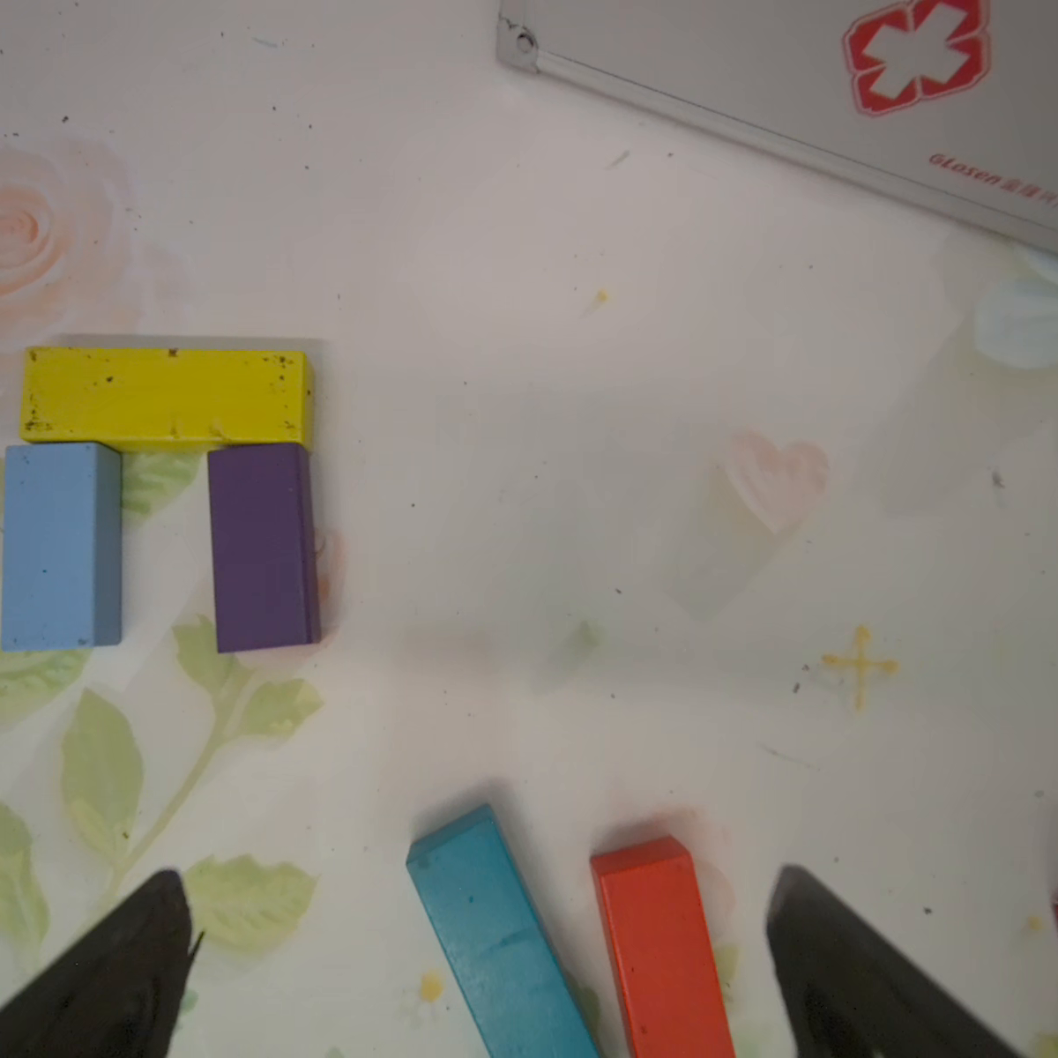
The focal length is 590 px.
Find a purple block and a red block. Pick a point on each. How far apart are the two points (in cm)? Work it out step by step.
Purple block: at (263, 548), depth: about 18.5 cm
Red block: at (652, 942), depth: about 17.9 cm
Gap in the image plane: about 16.3 cm
Depth gap = 18.5 - 17.9 = 0.6 cm
Total distance = sqrt(gap in the image plane^2 + depth gap^2) = sqrt(16.3^2 + 0.6^2) = 16.3 cm
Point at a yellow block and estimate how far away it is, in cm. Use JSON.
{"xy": [166, 396], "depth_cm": 18.8}
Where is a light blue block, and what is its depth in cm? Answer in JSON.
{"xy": [62, 548], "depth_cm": 18.3}
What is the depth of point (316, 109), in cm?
21.4
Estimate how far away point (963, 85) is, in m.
0.187
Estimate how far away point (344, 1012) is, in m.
0.187
